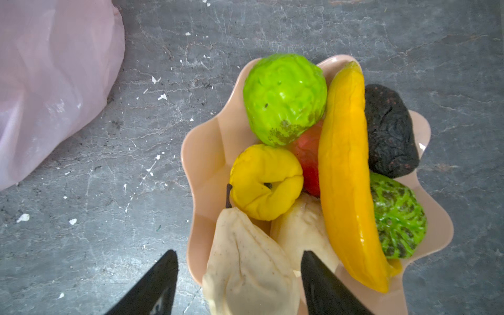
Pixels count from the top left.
Question: Give me the signed offset of the fruits from the camera along each of the axes x right, y down, z forward, in mm.
Answer: (20, 18, 146)

Question: pos of the banana relative to cam, x right, y down, z forward, in mm
Answer: (75, 7, 126)

